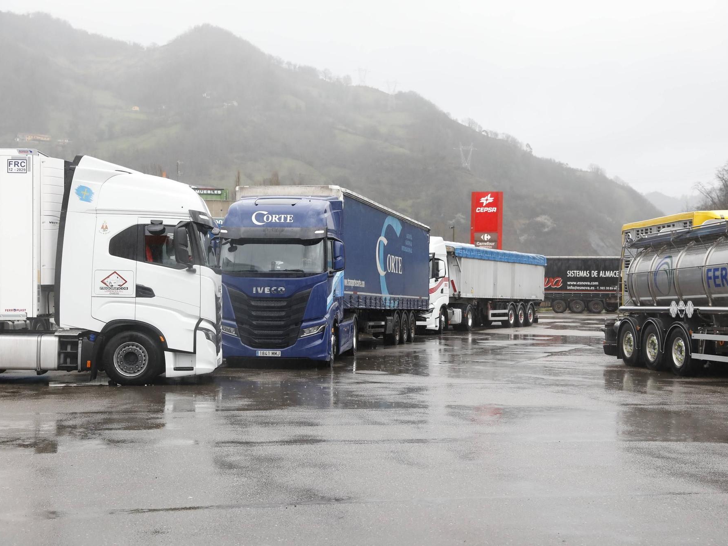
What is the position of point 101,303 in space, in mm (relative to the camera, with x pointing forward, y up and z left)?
(12883, -491, 4197)

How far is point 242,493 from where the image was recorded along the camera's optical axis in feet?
20.7

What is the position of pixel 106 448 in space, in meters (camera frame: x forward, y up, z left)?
(8.02, -1.74, 2.56)

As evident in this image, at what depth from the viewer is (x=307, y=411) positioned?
10.7 metres

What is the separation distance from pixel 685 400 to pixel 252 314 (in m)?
7.99

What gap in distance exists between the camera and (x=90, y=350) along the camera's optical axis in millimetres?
12969

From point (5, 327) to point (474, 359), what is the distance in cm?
1111

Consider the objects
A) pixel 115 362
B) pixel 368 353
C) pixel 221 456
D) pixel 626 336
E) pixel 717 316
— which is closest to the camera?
pixel 221 456

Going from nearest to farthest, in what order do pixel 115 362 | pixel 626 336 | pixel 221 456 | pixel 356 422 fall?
pixel 221 456 → pixel 356 422 → pixel 115 362 → pixel 626 336

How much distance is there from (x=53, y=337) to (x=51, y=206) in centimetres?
211

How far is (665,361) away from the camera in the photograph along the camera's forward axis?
16.9 meters

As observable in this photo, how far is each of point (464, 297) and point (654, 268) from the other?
17984 millimetres

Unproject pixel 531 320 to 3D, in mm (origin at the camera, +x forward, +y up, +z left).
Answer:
(42922, -2507, -8893)

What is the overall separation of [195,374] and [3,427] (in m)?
4.28

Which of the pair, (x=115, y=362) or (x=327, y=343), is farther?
(x=327, y=343)

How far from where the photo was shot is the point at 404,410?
429 inches

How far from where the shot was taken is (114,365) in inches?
512

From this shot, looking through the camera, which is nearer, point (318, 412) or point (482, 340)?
point (318, 412)

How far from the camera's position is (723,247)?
604 inches

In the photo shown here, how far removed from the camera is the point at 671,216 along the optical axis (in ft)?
64.8

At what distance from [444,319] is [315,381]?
1903 centimetres

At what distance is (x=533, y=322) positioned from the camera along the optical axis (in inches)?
1706

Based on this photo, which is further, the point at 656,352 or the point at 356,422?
the point at 656,352
